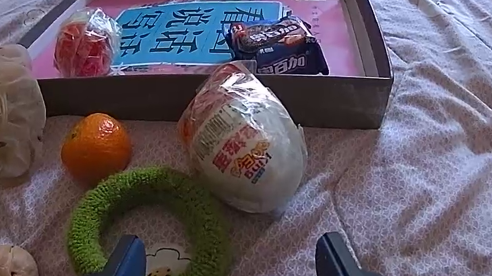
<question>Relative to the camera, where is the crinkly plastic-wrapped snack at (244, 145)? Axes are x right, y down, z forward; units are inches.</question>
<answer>(0.2, -0.1, 5.7)</answer>
